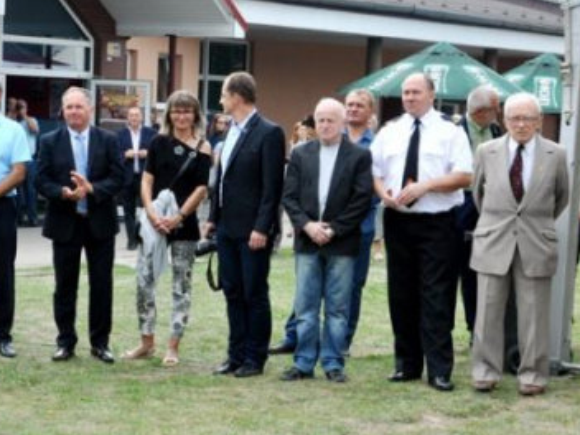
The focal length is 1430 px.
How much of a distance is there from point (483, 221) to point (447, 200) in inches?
10.7

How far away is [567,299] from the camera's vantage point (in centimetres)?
994

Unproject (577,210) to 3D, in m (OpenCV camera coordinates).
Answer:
(1.94, -0.05, 9.75)

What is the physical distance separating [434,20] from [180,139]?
67.0 feet

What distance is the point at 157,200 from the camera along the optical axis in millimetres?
9729

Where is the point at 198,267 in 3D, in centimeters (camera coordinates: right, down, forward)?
(-101, 55, 1570)

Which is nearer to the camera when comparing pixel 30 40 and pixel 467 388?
pixel 467 388

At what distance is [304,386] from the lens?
30.4 ft

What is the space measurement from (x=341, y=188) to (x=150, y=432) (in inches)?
94.8

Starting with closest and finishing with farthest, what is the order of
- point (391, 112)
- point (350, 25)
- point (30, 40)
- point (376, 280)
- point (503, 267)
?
point (503, 267)
point (376, 280)
point (30, 40)
point (350, 25)
point (391, 112)

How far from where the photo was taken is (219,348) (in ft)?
35.0

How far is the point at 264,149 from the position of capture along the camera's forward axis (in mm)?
9449

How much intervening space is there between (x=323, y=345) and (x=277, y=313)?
2.78 meters

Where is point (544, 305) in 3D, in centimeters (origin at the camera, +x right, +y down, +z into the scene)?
(164, 57, 929)

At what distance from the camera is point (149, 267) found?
981 cm

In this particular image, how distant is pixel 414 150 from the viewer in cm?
942

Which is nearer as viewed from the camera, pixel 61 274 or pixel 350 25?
pixel 61 274

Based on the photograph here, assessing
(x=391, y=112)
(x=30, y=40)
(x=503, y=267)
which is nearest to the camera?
(x=503, y=267)

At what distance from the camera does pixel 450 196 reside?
9363 mm

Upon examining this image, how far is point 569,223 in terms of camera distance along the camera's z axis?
9779mm

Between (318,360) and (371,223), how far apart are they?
121cm

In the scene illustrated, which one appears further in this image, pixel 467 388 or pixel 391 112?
pixel 391 112

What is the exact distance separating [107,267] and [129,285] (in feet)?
13.6
